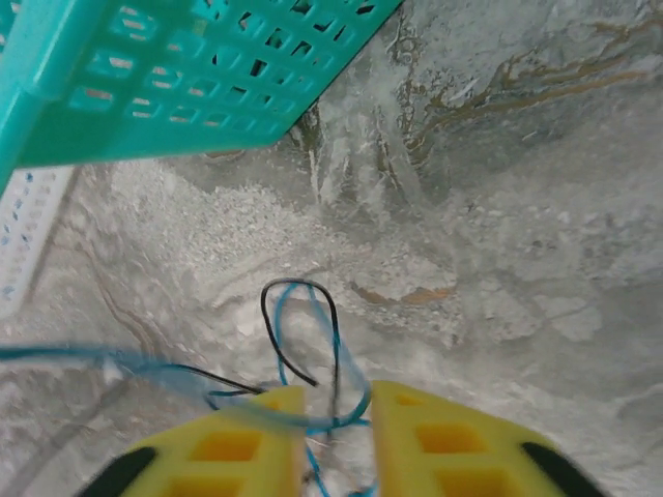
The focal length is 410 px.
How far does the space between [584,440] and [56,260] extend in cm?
33.9

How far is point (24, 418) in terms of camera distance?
0.330 metres

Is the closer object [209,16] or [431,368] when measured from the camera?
[209,16]

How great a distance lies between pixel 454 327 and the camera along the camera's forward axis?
5.12 inches

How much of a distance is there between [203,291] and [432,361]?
4.73 inches

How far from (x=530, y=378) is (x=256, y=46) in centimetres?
12.2

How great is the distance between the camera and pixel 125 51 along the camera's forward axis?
0.083 metres

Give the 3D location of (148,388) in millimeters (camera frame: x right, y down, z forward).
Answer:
(-105, 80, 228)

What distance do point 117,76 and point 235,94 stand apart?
1.59 inches

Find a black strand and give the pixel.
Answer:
(268, 325)

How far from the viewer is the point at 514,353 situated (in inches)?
4.71

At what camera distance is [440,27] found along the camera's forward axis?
13.4cm

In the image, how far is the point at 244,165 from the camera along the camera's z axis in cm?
18.7

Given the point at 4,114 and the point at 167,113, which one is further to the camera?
the point at 167,113

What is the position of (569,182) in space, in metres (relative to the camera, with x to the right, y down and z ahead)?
(0.066, -0.019, 0.112)

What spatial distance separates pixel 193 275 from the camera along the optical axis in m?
0.207

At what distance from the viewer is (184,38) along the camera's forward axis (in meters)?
0.091

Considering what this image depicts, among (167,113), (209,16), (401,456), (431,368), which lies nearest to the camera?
(401,456)
